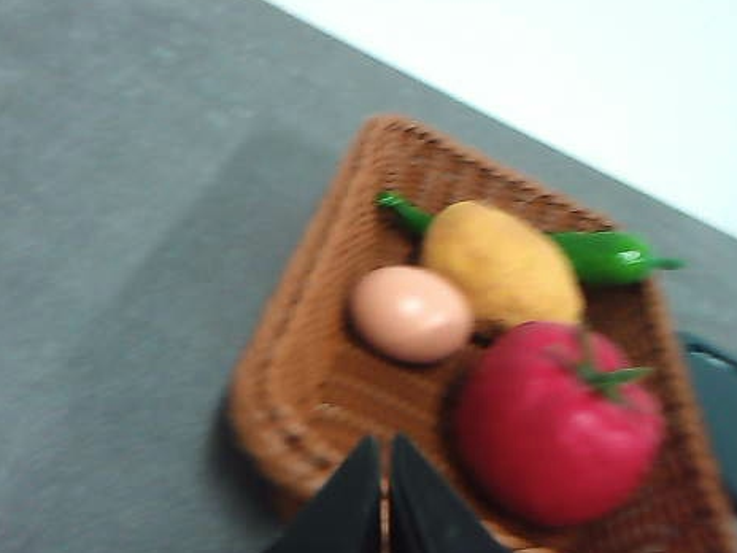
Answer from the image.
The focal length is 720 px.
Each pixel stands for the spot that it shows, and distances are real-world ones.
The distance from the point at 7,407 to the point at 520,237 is 9.5 inches.
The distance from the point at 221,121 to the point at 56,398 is 10.1 inches.
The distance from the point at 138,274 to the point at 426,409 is 5.7 inches.
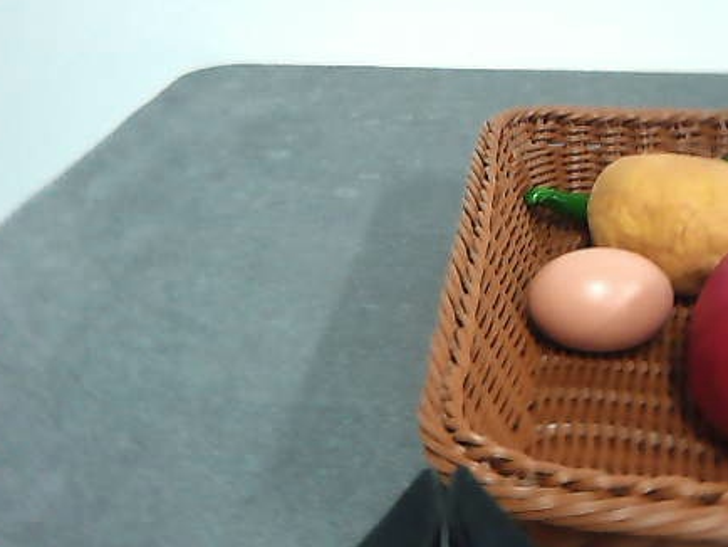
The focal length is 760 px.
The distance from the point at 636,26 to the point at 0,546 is 23.8 inches.
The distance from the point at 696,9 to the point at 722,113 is 10.8 inches.
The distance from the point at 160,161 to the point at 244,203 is 3.9 inches.
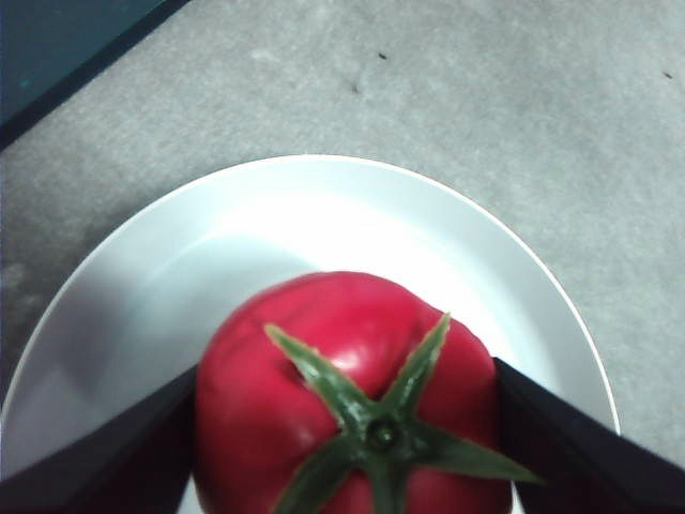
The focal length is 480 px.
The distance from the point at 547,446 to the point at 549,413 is 0.2 inches.
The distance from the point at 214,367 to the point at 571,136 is 8.2 inches.
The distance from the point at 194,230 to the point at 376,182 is 2.7 inches.
